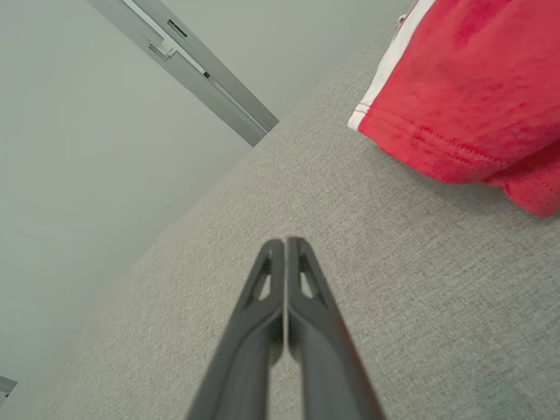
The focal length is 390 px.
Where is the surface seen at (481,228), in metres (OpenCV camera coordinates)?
(0.094, 0.009, 0.183)

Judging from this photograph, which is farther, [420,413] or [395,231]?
[395,231]

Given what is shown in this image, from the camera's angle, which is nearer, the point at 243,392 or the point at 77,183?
the point at 243,392

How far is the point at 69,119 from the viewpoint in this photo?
2.233 feet

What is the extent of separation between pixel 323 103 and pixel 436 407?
287mm

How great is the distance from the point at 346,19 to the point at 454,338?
630 millimetres

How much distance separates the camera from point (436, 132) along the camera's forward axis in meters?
0.175

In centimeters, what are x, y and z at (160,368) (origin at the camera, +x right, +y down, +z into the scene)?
(-9.2, 12.2, 29.2)

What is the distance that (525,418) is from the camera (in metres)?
0.133

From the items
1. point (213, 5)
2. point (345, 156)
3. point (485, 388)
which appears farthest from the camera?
point (213, 5)

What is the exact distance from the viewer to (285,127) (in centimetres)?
41.5

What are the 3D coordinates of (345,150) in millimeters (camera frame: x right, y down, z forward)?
(49, -45, 293)

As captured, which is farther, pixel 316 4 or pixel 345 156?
pixel 316 4

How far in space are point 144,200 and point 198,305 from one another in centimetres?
53.7

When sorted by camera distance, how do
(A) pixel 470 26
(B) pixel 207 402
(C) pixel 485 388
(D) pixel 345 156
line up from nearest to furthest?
(B) pixel 207 402
(C) pixel 485 388
(A) pixel 470 26
(D) pixel 345 156

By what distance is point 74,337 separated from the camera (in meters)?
0.487

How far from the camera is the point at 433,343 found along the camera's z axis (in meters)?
0.167

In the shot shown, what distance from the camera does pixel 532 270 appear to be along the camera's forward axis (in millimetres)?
157

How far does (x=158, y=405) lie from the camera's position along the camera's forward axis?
0.878 ft

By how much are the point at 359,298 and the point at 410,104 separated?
0.103m

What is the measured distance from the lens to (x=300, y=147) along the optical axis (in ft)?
1.137

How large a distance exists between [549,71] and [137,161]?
71.0cm
